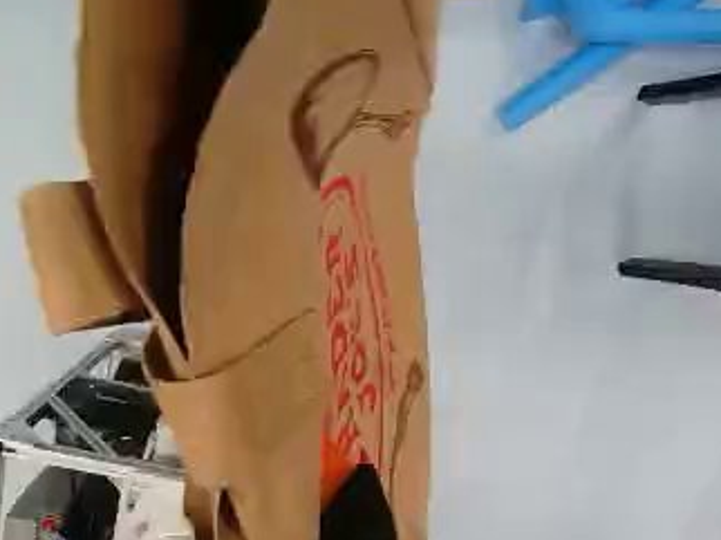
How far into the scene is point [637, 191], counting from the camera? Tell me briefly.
From the lens, point [637, 191] is about 1.267 m away.
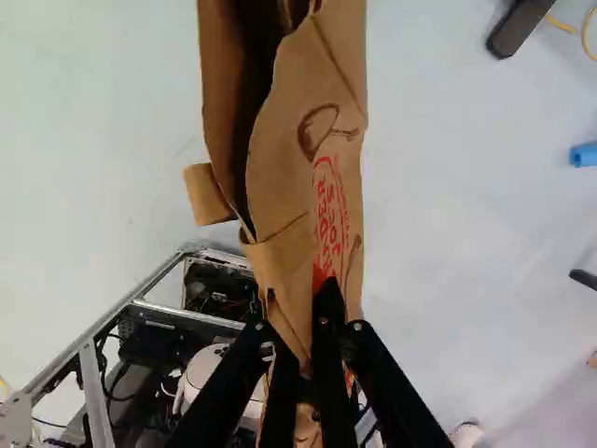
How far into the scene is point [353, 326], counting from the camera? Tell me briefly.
From the lens, point [353, 326] is about 0.128 m away.
